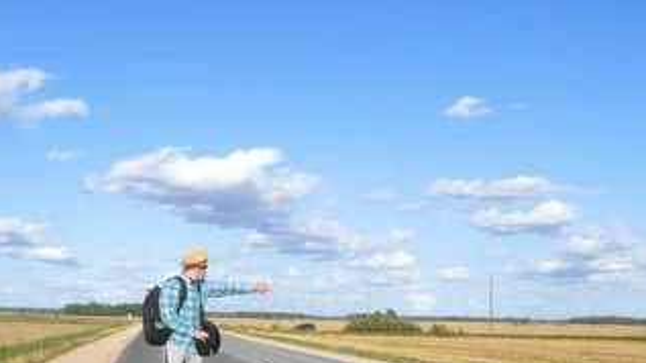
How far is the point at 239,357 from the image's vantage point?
26675mm

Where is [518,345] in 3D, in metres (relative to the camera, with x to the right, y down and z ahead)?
(14.42, 12.33, 57.57)

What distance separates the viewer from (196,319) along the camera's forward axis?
7949 mm

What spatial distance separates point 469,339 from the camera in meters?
71.7

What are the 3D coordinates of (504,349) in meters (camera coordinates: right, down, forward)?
(11.14, 10.53, 47.89)

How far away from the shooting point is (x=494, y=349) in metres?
47.6

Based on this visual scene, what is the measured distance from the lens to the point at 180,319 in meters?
7.87

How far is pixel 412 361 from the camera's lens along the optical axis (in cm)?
2783

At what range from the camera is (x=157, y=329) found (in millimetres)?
8012

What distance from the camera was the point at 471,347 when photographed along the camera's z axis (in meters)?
50.0

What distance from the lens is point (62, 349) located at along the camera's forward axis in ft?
109
